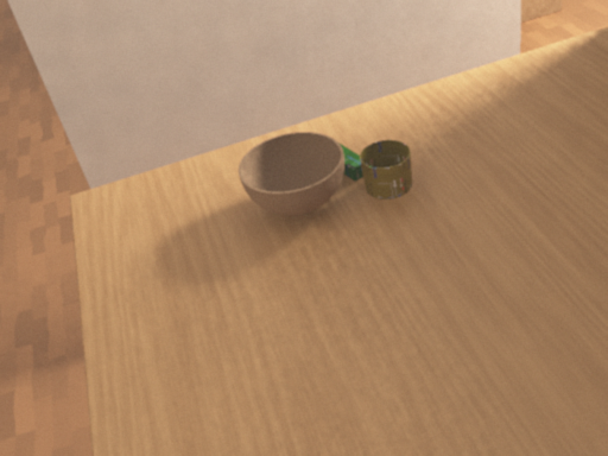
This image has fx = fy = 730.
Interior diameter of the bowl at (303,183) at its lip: 130mm
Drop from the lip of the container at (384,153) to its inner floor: 47mm
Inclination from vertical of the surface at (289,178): 51°
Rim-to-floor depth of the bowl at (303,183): 64mm
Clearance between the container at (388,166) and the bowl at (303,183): 21mm
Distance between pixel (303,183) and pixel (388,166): 117mm
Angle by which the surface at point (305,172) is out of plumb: 48°
